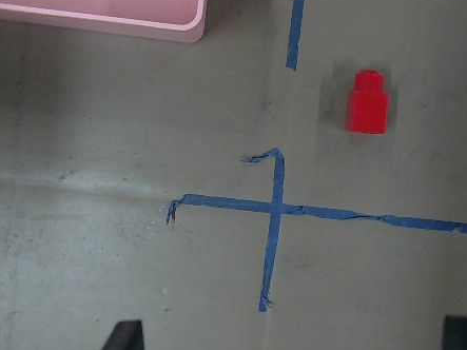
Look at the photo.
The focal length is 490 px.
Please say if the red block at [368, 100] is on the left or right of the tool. right
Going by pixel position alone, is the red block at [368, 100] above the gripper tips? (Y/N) Y
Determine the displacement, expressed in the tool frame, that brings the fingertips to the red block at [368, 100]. right by 9.0 cm, up by 7.3 cm, forward by 29.0 cm
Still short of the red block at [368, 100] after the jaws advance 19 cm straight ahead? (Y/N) Y
